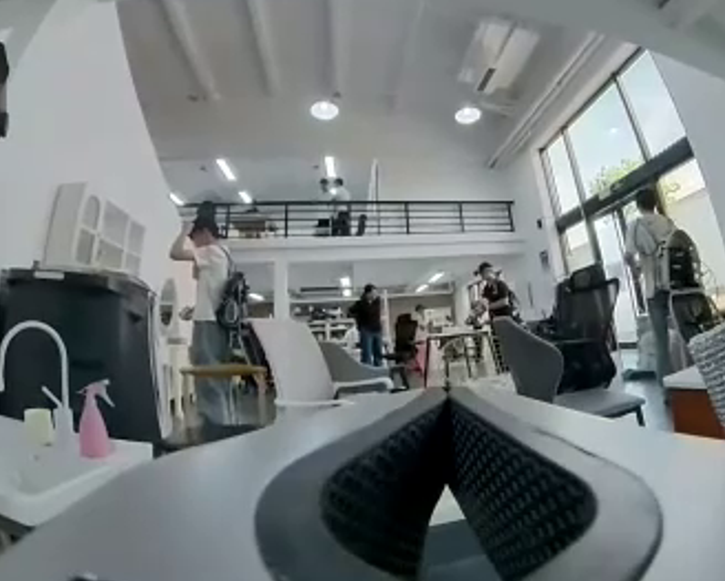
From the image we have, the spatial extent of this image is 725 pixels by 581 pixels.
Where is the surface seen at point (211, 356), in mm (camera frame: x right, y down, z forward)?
(-1022, 461, 2278)

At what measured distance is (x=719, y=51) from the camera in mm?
1066

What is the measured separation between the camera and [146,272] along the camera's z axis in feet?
10.750

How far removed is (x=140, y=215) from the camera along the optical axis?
10.233 ft

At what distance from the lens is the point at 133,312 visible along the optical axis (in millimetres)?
1255

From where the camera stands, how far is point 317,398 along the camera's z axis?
1454 millimetres

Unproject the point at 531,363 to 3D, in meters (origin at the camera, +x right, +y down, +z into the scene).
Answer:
(0.600, 0.287, 1.118)

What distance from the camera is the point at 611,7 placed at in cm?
106.9

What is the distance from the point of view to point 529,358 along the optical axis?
112.8 centimetres

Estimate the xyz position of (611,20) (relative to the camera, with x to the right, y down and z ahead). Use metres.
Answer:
(1.318, -1.465, 1.106)

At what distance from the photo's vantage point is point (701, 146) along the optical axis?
2.188 meters

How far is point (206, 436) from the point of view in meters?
1.341

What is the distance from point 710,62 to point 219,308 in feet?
12.658
